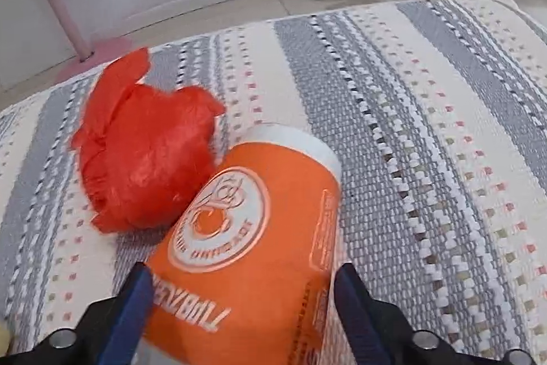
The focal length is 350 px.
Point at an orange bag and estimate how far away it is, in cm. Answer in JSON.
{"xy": [142, 142], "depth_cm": 16.5}
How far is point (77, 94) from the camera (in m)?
0.317
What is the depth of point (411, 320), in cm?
13.1
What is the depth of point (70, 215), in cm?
21.8
